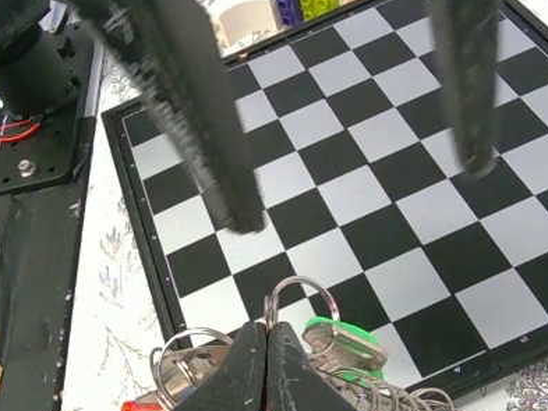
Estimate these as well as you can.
[INFO] farther from viewpoint point column 518, row 57 vs point column 162, row 311: Point column 518, row 57
[INFO] estimated depth of point column 52, row 318: 0.400m
[INFO] nearer of point column 275, row 192 and point column 485, row 264: Point column 485, row 264
[INFO] point column 73, row 254 camera range: 0.430m
